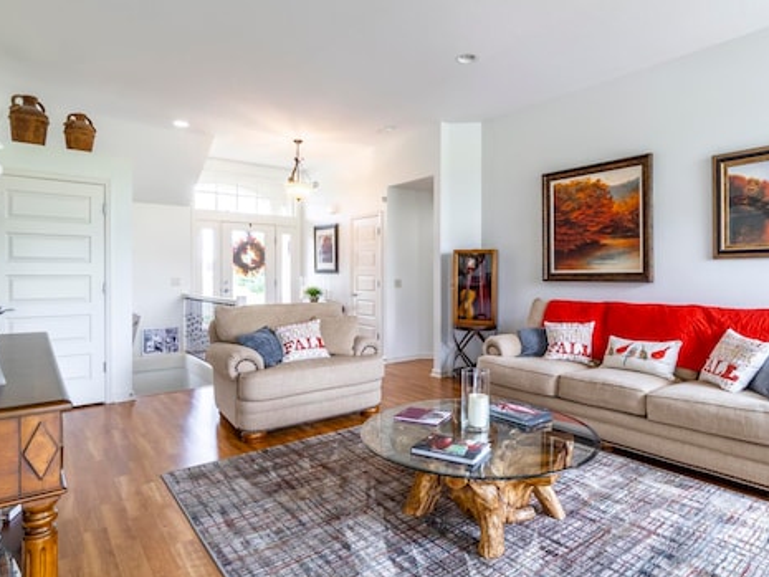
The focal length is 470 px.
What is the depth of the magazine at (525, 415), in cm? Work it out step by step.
Edges: (489, 410), (552, 422)
Real size ≈ 33.3 cm
Size in the image = √((552 − 489)² + (422 − 410)²) = 64 px
Depth = focal length × real size / size in the image = 470 × 33.3 / 64 = 244.5 cm
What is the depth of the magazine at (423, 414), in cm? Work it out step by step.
Edges: (397, 411), (449, 419)
Real size ≈ 28.2 cm
Size in the image = √((449 − 397)² + (419 − 411)²) = 53 px
Depth = focal length × real size / size in the image = 470 × 28.2 / 53 = 250.1 cm
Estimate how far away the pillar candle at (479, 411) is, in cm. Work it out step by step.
Edges: (478, 393), (478, 430)
Real size ≈ 17.7 cm
Size in the image = 430 − 393 = 37 px
Depth = focal length × real size / size in the image = 470 × 17.7 / 37 = 224.8 cm
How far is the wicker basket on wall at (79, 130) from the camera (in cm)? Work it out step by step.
Edges: (79, 112), (79, 151)
Real size ≈ 34.6 cm
Size in the image = 151 − 112 = 39 px
Depth = focal length × real size / size in the image = 470 × 34.6 / 39 = 417.0 cm
